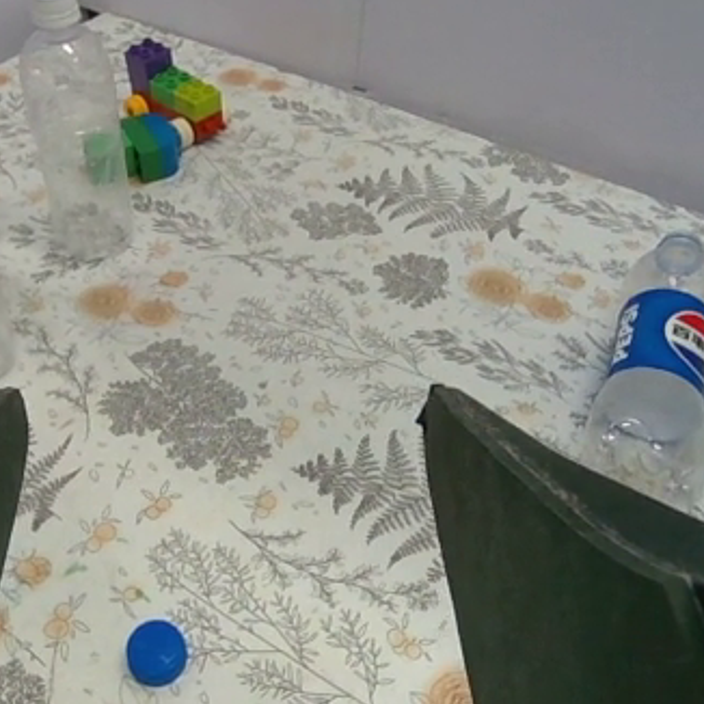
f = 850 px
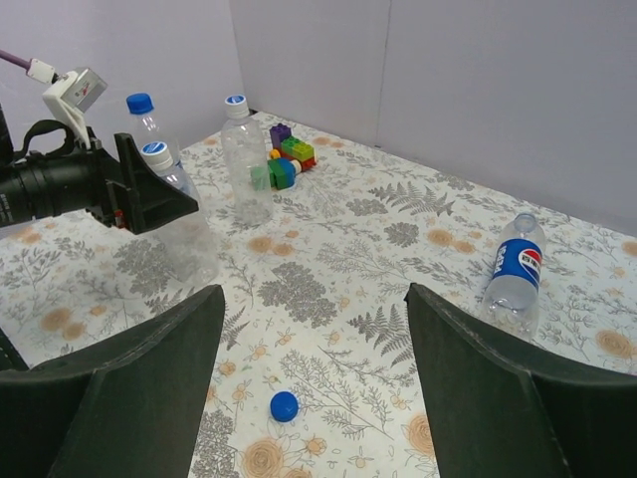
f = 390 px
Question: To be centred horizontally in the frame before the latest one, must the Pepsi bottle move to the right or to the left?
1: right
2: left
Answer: 2: left

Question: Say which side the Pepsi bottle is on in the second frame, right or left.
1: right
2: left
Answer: 1: right

